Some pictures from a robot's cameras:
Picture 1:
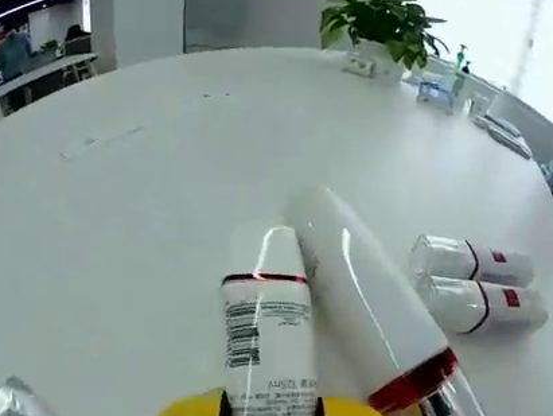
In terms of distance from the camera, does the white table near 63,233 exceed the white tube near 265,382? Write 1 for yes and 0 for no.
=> 1
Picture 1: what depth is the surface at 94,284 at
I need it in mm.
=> 145
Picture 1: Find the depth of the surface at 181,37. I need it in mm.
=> 2257
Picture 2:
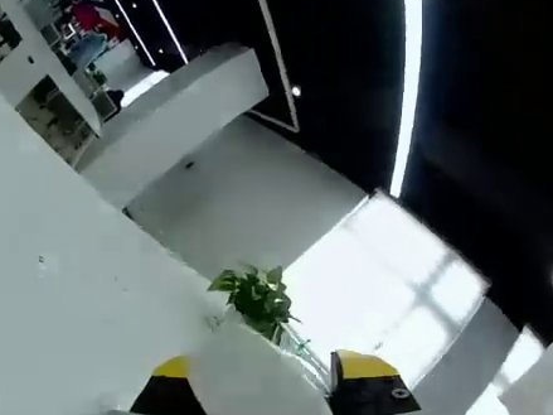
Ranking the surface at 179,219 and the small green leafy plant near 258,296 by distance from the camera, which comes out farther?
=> surface at 179,219
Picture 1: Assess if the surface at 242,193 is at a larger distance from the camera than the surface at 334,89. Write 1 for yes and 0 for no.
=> 0
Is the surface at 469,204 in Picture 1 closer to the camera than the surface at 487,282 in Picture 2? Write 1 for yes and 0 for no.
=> 1
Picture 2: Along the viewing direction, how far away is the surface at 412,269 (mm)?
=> 2348
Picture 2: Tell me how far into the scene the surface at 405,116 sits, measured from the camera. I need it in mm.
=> 1711
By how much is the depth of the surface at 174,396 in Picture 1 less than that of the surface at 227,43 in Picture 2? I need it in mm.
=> 2723
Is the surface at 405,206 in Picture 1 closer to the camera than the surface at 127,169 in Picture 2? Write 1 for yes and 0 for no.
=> 1
